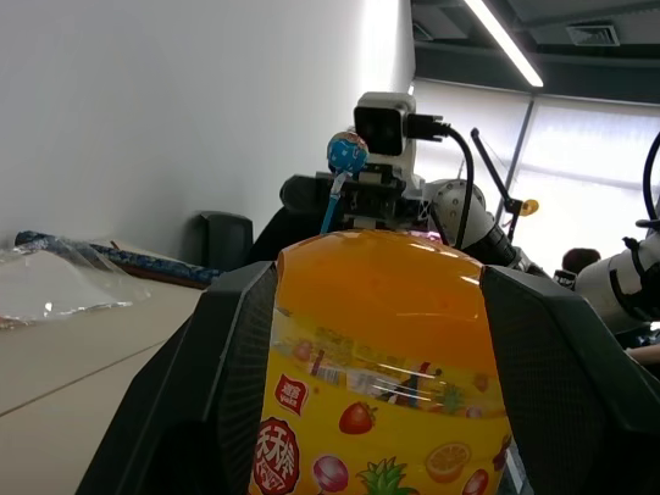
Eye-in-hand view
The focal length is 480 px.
In the actual world, point [392, 383] is how far from point [411, 379]? ~6 mm
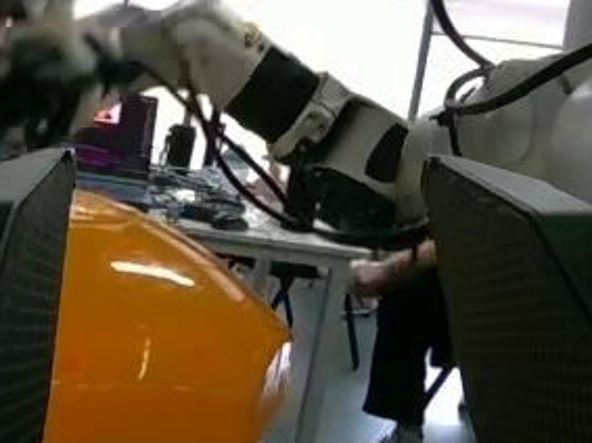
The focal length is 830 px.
In the actual world, point [304, 184] is how far from point [233, 19]? ~103 mm
